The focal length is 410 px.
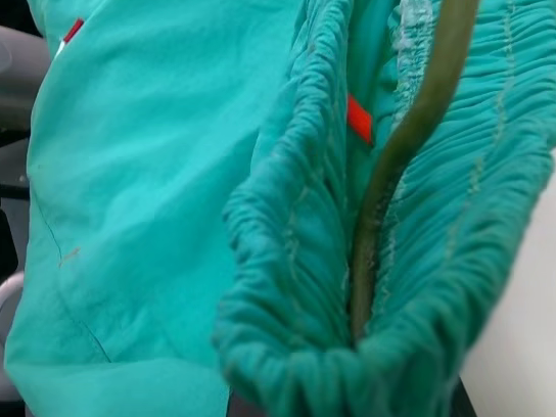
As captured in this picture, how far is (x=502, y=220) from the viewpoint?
0.239 ft

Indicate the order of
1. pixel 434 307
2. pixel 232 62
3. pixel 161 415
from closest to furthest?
pixel 434 307
pixel 161 415
pixel 232 62

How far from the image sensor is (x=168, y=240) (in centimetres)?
12.3

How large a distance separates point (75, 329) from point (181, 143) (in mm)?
68

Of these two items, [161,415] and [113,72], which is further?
[113,72]

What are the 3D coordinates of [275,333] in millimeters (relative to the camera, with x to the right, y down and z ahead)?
(0, 21, 69)

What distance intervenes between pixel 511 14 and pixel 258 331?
0.08 m

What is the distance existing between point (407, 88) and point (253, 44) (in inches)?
2.72

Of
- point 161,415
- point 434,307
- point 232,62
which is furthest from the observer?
point 232,62

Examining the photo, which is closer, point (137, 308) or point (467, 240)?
point (467, 240)

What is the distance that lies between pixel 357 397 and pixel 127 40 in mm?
150

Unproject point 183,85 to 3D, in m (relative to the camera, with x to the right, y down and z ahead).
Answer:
(-0.034, -0.044, 0.144)

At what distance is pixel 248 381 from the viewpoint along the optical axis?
0.198 feet

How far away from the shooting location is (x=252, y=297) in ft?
0.23

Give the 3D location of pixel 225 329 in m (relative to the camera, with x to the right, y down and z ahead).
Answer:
(-0.009, 0.020, 0.066)

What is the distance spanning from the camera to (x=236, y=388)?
0.06 m

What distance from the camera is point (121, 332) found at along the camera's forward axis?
119mm

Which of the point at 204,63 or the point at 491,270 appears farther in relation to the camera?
the point at 204,63

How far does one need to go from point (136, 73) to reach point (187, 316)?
93 millimetres

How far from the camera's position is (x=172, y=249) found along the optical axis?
0.12 metres

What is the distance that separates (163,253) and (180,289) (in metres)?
0.01

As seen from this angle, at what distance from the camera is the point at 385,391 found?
60 millimetres

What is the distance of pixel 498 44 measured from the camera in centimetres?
8.3
